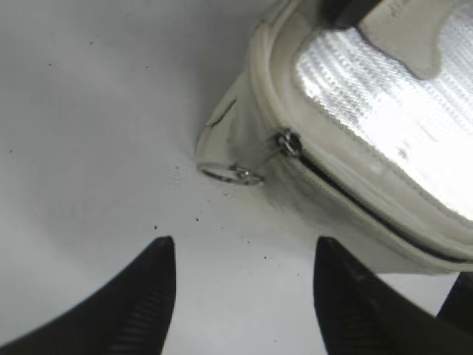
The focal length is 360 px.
Image-frame vertical shift to point the jaws at the slider near (x=287, y=143) = up
range to the zip track near (x=369, y=211) from gripper tips (inches) = 2.0
the slider near (x=287, y=143) L/R of the jaws = right
the slider near (x=287, y=143) camera depth (inches) = 5.1
